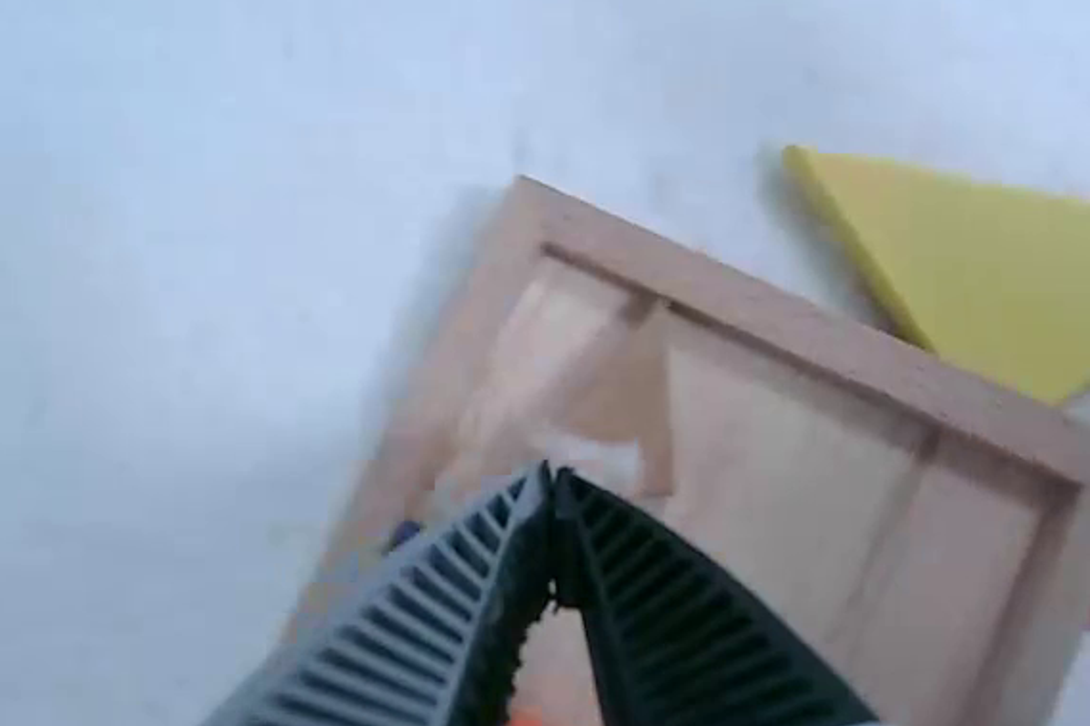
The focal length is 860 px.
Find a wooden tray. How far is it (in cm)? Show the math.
Location: (924, 518)
Endpoints: (407, 395), (1061, 680)
Apparent size = √((1061 − 407)² + (680 − 395)²) = 713 px
Actual size ≈ 13.2 cm
Depth = focal length × actual size ÷ apparent size = 860 × 13.2 ÷ 713 = 15.9 cm
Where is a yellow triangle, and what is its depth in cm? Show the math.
Location: (1035, 290)
Endpoints: (971, 367), (1007, 187)
Apparent size = √((1007 − 971)² + (367 − 187)²) = 184 px
Actual size ≈ 3.7 cm
Depth = focal length × actual size ÷ apparent size = 860 × 3.7 ÷ 184 = 17.3 cm
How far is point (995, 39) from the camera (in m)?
0.182
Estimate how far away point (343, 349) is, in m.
0.173
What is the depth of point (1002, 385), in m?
0.163
